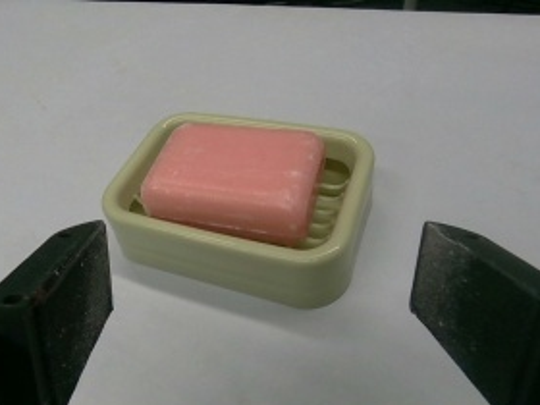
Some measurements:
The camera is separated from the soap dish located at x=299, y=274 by 6.7 inches.
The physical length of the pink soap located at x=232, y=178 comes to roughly 2.9 inches.
